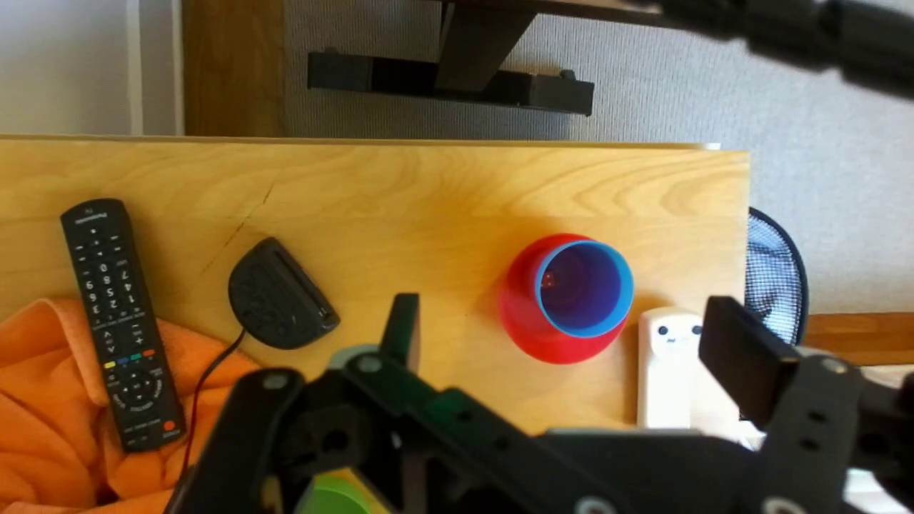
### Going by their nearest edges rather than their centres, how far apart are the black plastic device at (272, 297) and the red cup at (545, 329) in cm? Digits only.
15

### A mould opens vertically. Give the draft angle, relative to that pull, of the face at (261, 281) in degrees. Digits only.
82

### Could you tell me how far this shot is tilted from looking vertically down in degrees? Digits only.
8

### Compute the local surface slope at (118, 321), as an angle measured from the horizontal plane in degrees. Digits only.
10

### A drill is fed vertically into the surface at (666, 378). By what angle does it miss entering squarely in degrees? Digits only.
14

